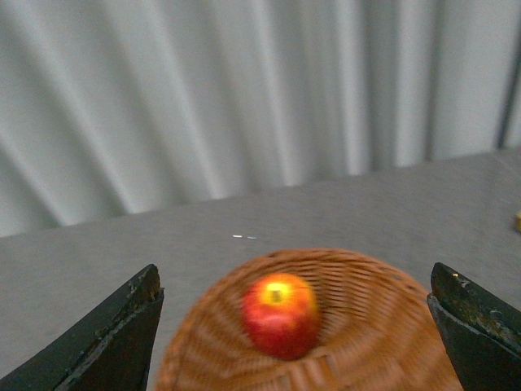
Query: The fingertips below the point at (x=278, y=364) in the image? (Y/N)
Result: N
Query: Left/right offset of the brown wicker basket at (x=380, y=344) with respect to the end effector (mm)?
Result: 100 right
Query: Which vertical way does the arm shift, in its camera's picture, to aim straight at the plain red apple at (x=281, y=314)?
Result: down
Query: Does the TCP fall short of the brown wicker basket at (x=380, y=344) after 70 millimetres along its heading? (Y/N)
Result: Y
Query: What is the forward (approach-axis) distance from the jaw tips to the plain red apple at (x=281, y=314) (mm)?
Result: 107
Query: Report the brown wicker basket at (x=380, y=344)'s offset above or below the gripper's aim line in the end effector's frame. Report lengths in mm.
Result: 188 down
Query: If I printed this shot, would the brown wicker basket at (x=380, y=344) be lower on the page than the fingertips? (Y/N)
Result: Y
